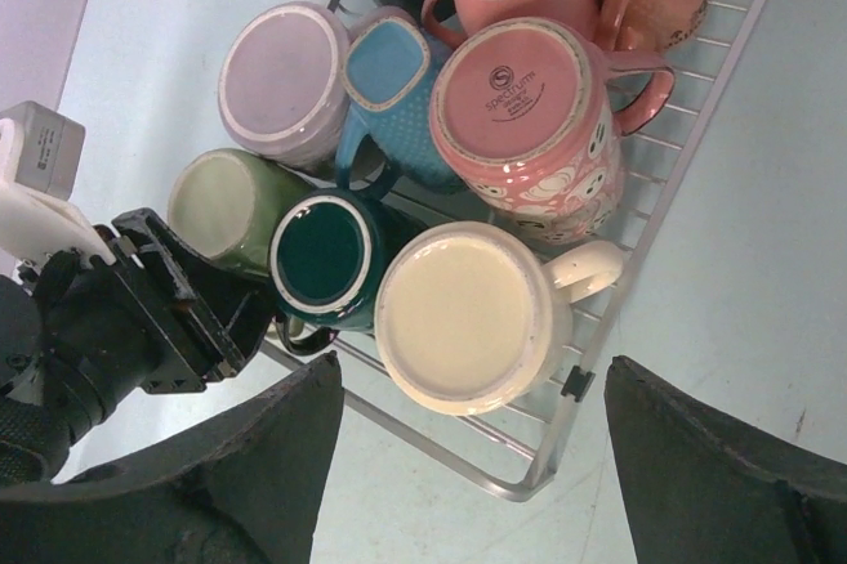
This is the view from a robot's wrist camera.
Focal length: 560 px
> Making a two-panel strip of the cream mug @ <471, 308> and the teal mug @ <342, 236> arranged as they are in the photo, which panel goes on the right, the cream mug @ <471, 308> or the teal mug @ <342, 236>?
the cream mug
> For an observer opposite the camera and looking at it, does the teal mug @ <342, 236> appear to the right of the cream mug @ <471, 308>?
yes
